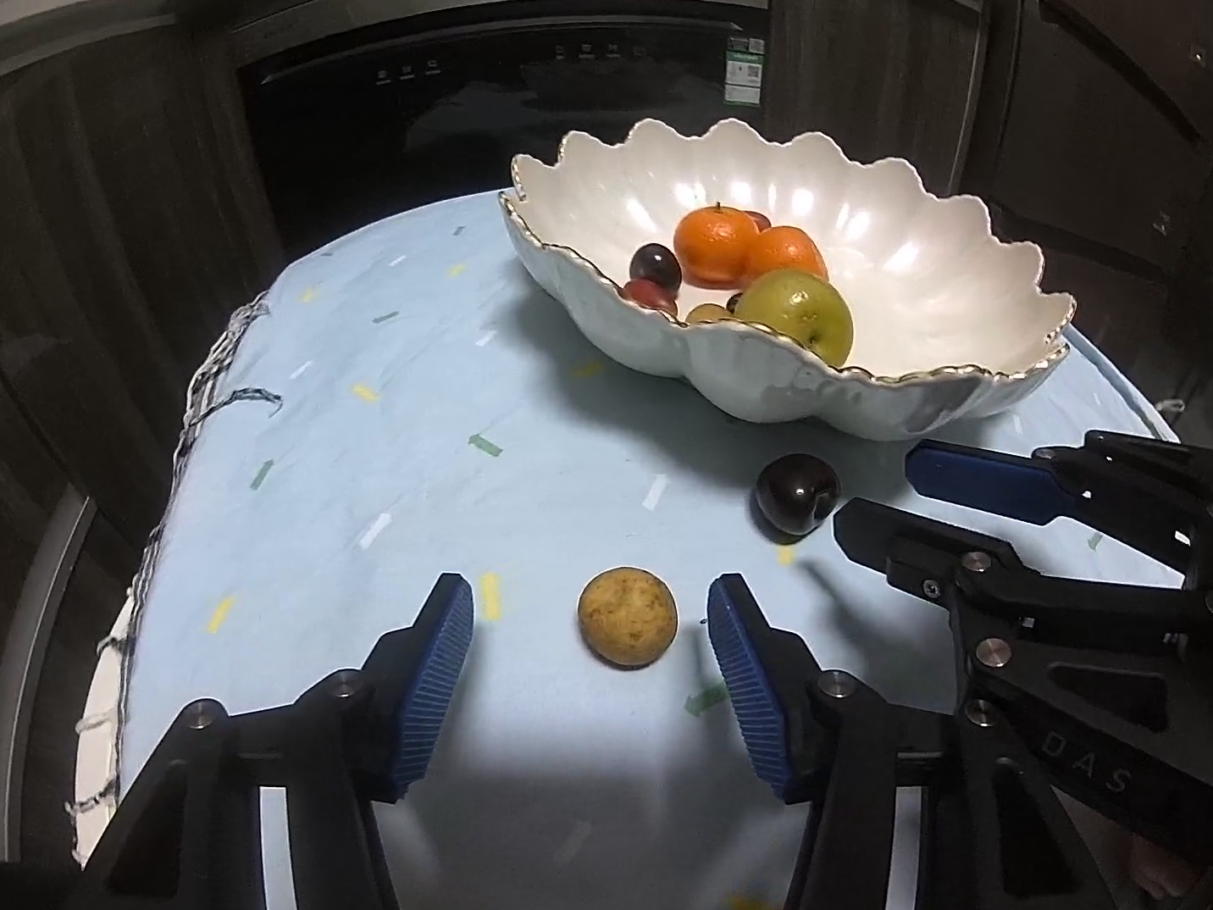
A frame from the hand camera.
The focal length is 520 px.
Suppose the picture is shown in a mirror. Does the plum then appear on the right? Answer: No.
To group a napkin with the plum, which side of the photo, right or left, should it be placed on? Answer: Right.
